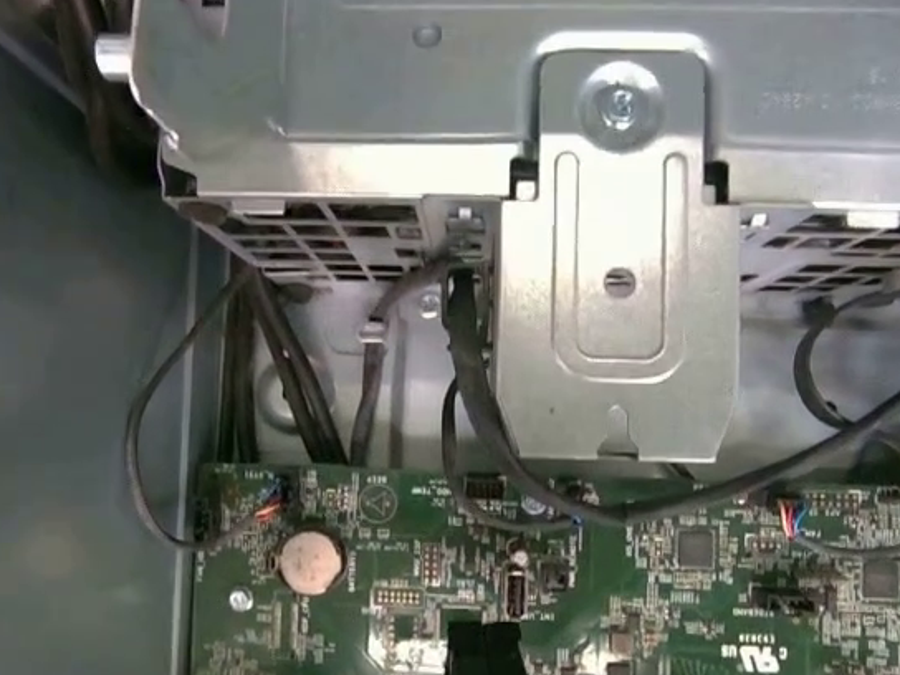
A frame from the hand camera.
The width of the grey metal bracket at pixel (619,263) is 0.048 meters.
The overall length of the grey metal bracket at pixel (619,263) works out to 0.081 meters.
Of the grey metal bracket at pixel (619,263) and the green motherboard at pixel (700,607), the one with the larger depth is the green motherboard.
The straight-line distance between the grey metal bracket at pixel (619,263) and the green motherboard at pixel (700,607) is 0.130 meters.
